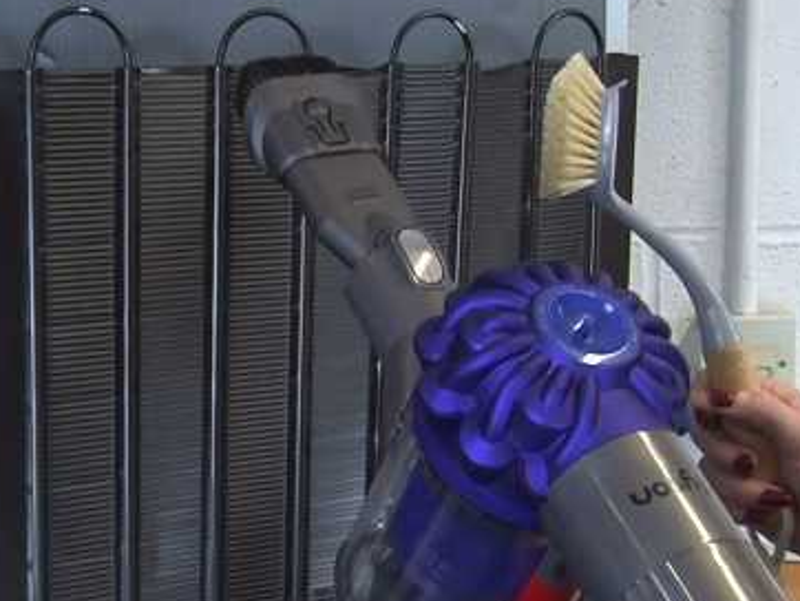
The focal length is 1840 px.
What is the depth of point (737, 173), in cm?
153.3
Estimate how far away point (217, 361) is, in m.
1.049
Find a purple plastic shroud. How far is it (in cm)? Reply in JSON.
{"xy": [518, 423], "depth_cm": 80.0}
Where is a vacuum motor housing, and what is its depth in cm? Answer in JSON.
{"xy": [566, 489], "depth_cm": 78.8}
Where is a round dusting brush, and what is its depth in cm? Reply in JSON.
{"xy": [593, 173], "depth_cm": 104.6}
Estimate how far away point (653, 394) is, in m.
0.816
